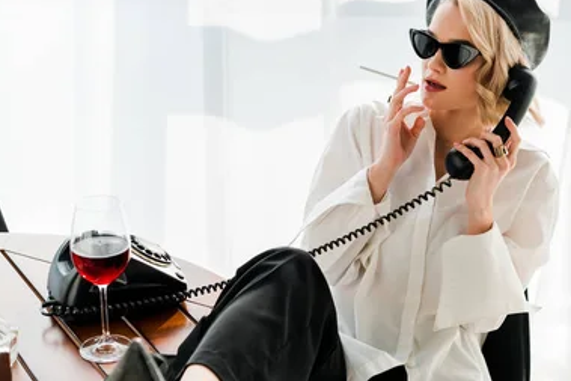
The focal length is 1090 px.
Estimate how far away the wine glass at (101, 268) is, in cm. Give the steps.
Edges: (99, 195), (99, 364)
Real size: about 21.9 cm
Size in the image = 364 - 195 = 169 px
Distance = focal length * real size / size in the image = 1090 * 21.9 / 169 = 141.2 cm
